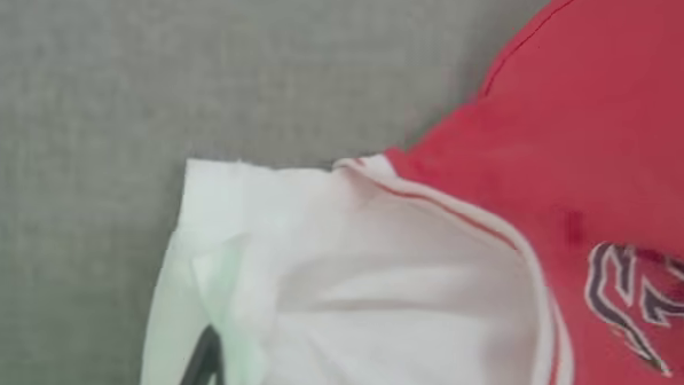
Tell which is farther away: pixel (237, 109) or pixel (489, 107). Comparing pixel (237, 109) with pixel (489, 107), the object at greater depth is pixel (489, 107).
Find the depth of pixel (240, 122). In camera coordinates, pixel (240, 122) has a depth of 17 centimeters.
Say which is more distant from the camera: pixel (52, 313) or pixel (586, 257). Of pixel (52, 313) and pixel (586, 257), the more remote from the camera is pixel (586, 257).
Give me the range from the camera to pixel (2, 109). The distance from the camera to pixel (2, 109) is 14 centimeters.
Where along the depth axis is pixel (40, 293), counting from the camera? The camera depth at pixel (40, 293) is 12 centimeters.
How far does pixel (586, 257) sit from pixel (240, 122)? A straight line from pixel (240, 122) to pixel (586, 257) would be 13 centimeters long.
